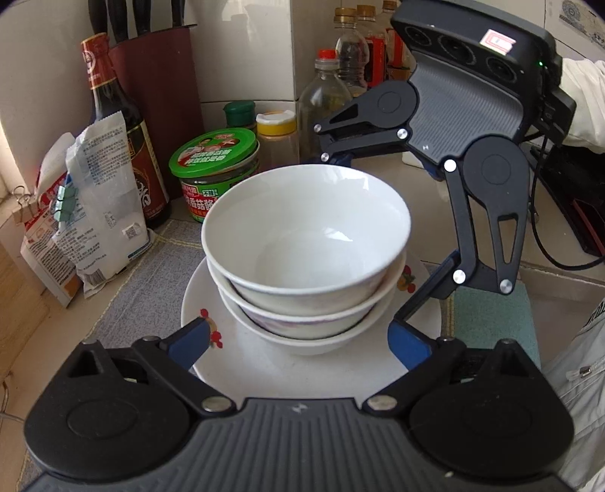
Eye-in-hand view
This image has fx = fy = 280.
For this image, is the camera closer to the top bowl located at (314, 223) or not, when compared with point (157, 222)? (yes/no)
Yes.
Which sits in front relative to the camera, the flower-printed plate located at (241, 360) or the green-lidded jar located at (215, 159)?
flower-printed plate
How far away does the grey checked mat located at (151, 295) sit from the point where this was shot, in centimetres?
24.2
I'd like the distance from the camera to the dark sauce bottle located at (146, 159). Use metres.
0.264
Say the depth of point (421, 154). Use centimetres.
15.0
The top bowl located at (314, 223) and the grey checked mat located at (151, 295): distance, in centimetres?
17.4
